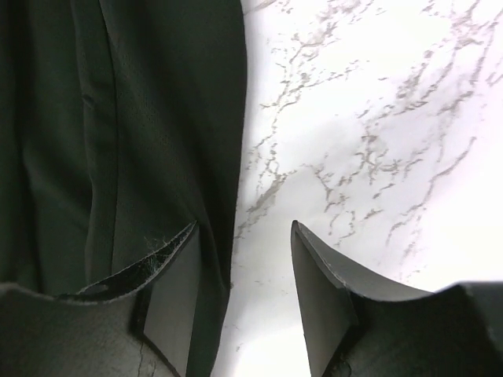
(1) How should I move, left or right, to get my gripper in line with the black cloth at [122, 92]?
Solution: left
(2) Camera-to-black cloth at [122, 92] range? Say it as you would aloud.
Solution: fourteen centimetres
